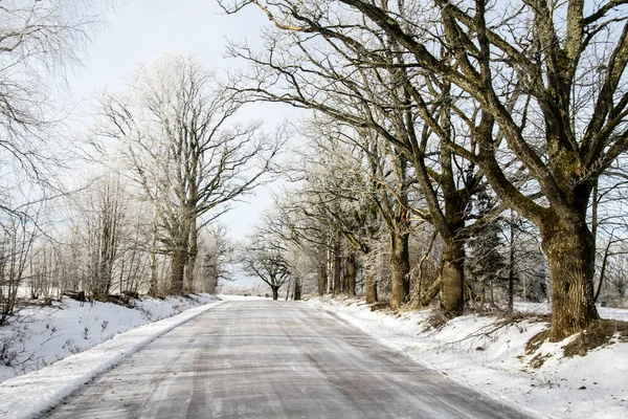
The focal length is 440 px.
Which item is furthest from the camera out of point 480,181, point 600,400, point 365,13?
point 480,181

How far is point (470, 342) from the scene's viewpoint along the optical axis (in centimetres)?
819

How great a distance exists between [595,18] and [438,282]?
8.12m

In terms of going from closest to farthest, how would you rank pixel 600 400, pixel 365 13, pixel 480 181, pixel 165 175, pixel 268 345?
pixel 600 400 < pixel 365 13 < pixel 268 345 < pixel 480 181 < pixel 165 175

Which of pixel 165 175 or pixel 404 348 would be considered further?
pixel 165 175

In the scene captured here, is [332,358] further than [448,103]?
No

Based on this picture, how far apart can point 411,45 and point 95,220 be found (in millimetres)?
10747

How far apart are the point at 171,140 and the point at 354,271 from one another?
1343cm

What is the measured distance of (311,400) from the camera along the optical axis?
4465 mm

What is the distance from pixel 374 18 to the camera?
6.42 metres

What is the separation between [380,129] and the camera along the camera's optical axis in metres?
9.95

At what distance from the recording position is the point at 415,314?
495 inches

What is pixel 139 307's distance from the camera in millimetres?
14266

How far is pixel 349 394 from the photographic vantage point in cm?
477

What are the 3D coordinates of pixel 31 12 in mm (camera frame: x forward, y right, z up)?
(6520, -4205, 2941)

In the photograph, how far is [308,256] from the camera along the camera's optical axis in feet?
126

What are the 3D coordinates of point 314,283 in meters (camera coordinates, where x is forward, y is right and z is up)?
(53.22, 0.06, -8.98)

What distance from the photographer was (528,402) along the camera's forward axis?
4660 millimetres

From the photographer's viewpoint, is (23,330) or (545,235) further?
(23,330)

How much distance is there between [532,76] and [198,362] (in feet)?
22.1

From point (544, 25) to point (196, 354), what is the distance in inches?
301

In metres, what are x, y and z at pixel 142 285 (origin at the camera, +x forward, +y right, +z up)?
(17.45, -6.83, -3.03)

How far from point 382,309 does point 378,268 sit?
4230 mm
